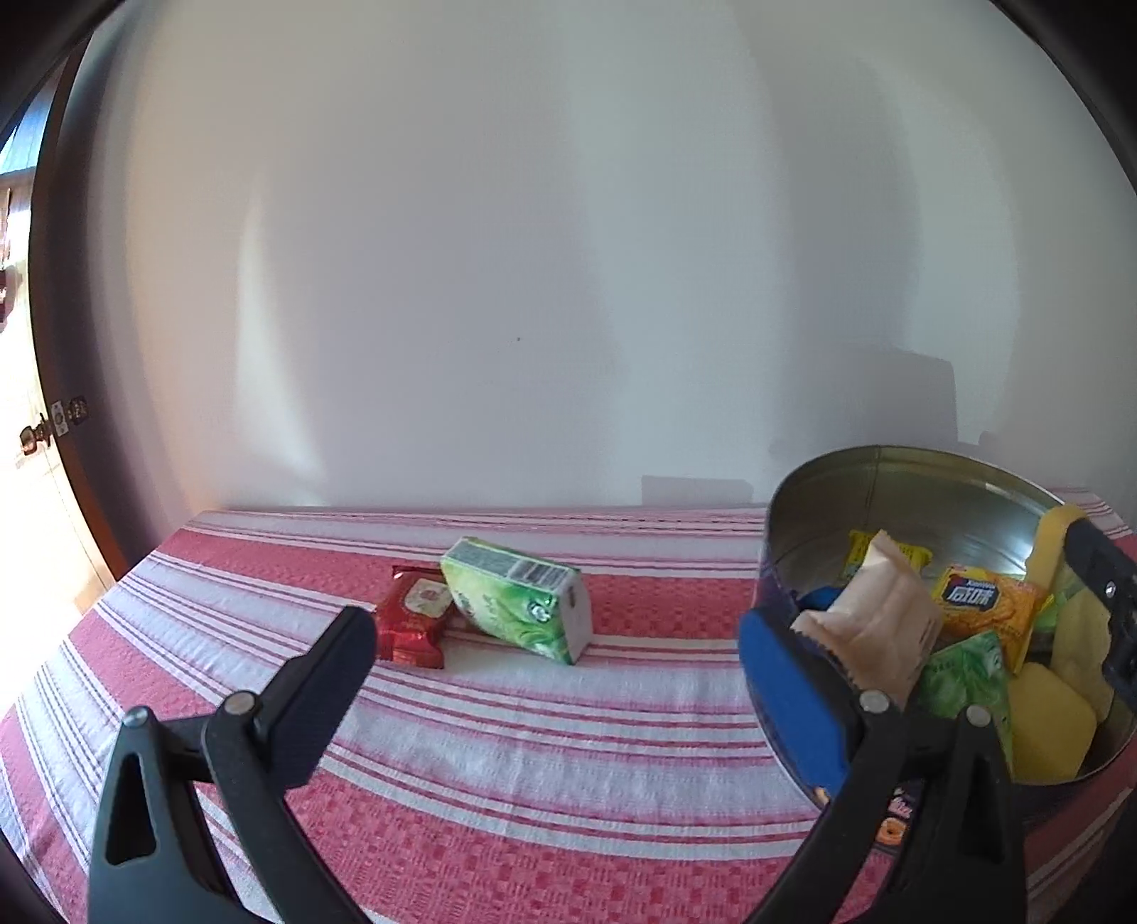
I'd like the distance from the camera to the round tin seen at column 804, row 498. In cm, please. About 23.2 centimetres.
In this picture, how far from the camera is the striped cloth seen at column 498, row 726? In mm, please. Its depth is about 179 millimetres.
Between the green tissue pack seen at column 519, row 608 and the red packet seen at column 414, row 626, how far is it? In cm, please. It's about 6.1 centimetres.
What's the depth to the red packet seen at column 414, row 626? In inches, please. The depth is 8.3 inches.
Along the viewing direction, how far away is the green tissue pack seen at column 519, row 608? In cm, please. It's about 19.7 centimetres away.
